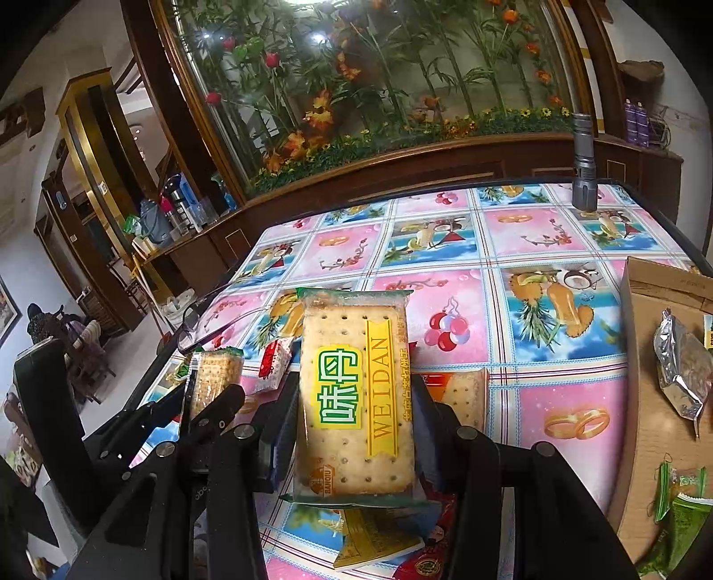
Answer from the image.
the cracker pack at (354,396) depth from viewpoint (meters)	0.101
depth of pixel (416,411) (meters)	0.094
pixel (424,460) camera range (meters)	0.076
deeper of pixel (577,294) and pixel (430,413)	pixel (577,294)
